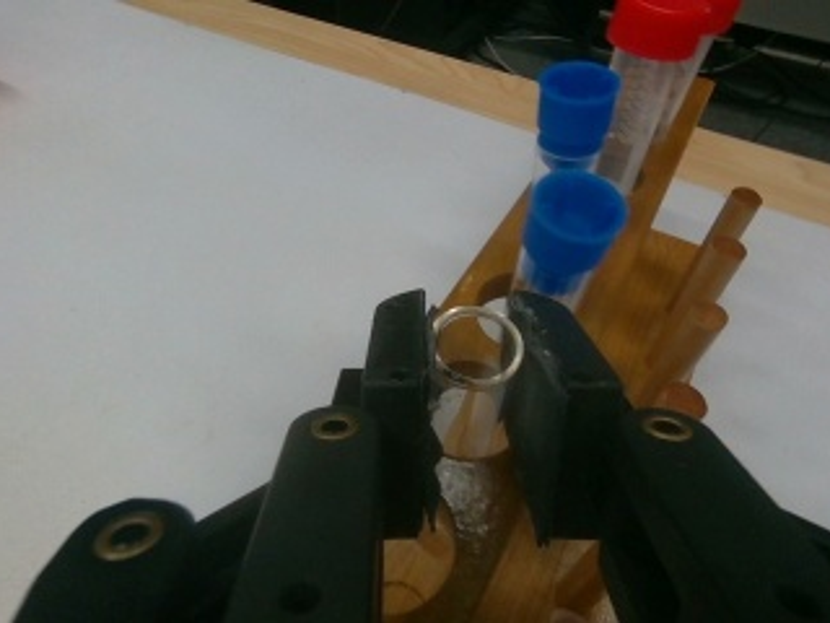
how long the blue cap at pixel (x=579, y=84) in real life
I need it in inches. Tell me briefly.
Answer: 0.8 inches end to end.
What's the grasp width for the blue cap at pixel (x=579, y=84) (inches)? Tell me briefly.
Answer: The blue cap at pixel (x=579, y=84): about 0.5 inches.
